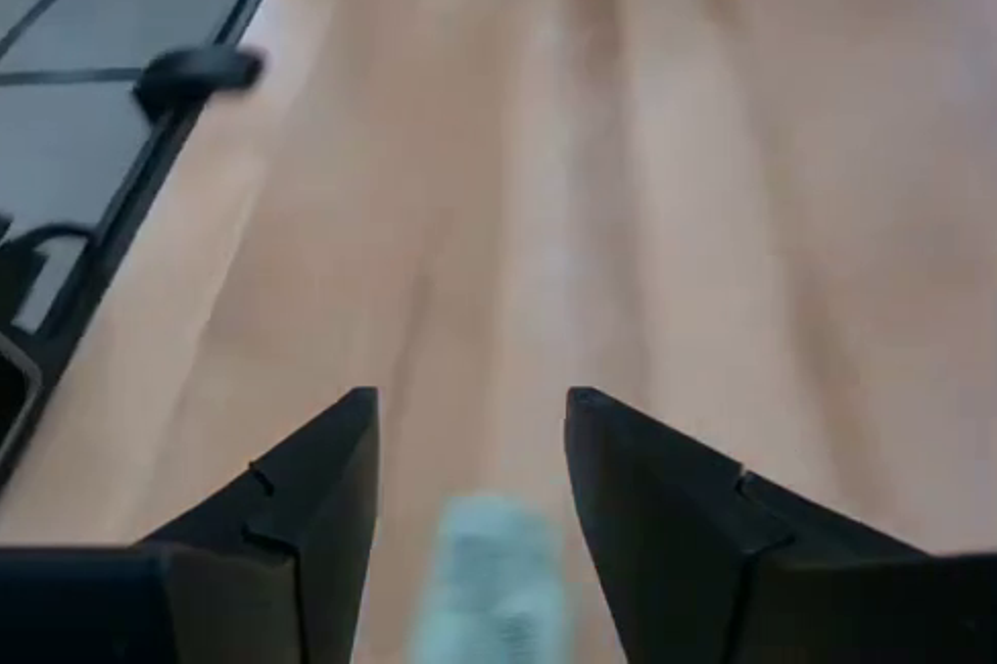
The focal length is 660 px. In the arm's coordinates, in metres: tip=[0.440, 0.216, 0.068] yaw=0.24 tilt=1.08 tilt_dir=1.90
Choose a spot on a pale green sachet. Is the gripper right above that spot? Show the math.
Pale green sachet: pixel (489, 562)
Going straight down, the gripper lands at: (495, 548)
Gap right in the picture ≈ -0.002 m
Gap up in the picture ≈ -0.003 m
Picture right, in the arm's axes = (cos(yaw), sin(yaw)) = (cos(0.24), sin(0.24)) = (0.971, 0.238)
Picture up, in the arm's axes = (-sin(yaw), cos(yaw)) = (-0.238, 0.971)
Move = gap right × picture right + gap up × picture up = -0.002 × (0.971, 0.238) + (-0.003) × (-0.238, 0.971) = (-0.001, -0.003) m
Goal = tip + move = (0.440, 0.216) + (-0.001, -0.003) = (0.439, 0.213) m
Distance to move = √((-0.001)² + (-0.003)²) = 0.003 m
Lined up (within 0.02 m)? 0.003 < 0.02, so yes
